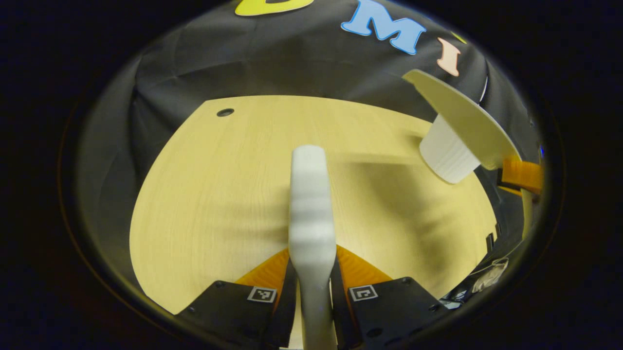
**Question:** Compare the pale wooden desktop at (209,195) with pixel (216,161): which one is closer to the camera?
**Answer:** The pale wooden desktop at (209,195) is closest.

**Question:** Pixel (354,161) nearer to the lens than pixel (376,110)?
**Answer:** Yes

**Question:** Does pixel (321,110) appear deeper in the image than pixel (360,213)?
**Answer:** Yes

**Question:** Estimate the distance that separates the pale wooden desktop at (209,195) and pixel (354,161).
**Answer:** My estimate is 10.0 inches.

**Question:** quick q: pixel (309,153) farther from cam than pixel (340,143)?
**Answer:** No

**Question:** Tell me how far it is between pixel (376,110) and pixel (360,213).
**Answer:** I get 18.3 inches.

